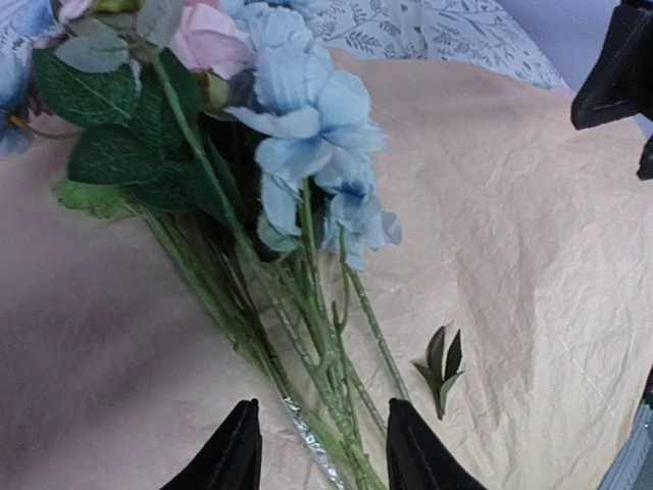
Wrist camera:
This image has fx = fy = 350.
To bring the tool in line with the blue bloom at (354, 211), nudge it right.
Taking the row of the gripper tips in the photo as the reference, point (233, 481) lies below it.
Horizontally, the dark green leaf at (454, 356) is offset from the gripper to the right.
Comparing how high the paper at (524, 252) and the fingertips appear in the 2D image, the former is higher.
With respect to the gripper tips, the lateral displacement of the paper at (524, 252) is 133 millimeters to the right.
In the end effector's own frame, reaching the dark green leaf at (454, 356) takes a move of 80 millimeters to the right, 62 millimeters down and 85 millimeters forward.
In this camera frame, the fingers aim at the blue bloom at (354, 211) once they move up.
